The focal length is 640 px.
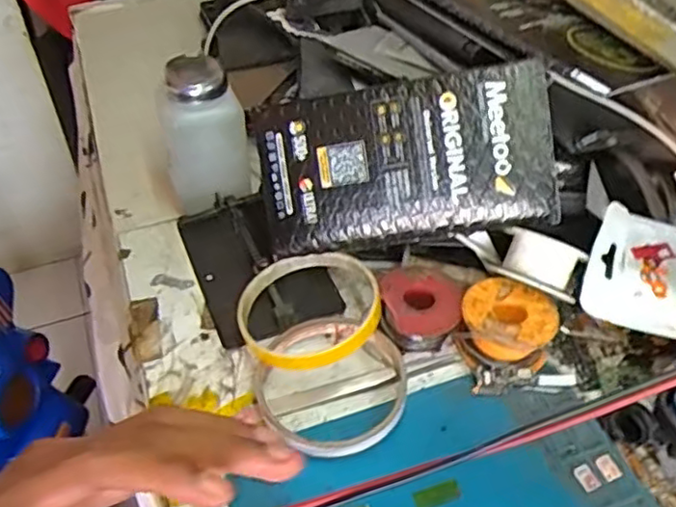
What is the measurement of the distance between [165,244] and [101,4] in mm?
402

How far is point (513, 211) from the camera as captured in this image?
379 millimetres

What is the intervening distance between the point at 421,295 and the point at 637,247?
130 millimetres

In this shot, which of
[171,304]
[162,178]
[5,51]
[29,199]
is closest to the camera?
[171,304]

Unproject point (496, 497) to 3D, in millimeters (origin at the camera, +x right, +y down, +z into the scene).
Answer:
(80, 123, 324)

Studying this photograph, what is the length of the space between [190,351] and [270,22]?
0.302m

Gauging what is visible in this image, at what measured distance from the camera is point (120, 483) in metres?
0.204

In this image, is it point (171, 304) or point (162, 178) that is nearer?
point (171, 304)

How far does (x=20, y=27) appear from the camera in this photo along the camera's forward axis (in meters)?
1.318

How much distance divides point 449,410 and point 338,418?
62 mm

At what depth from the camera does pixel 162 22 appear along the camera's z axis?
70.4 cm

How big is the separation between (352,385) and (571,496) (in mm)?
127

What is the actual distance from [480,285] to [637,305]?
0.087 m

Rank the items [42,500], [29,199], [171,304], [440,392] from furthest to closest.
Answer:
[29,199]
[171,304]
[440,392]
[42,500]

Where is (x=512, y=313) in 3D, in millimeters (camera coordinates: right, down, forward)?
(101, 35, 373)

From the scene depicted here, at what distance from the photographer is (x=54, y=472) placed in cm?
20.3

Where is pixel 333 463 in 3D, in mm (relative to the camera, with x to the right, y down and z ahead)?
(-2, 108, 332)

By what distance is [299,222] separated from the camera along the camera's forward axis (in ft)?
1.289

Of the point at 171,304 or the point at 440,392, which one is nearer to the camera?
the point at 440,392

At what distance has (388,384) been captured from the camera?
366mm

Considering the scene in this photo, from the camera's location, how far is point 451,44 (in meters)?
0.418

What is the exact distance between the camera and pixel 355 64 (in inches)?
16.45

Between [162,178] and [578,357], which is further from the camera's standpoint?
[162,178]
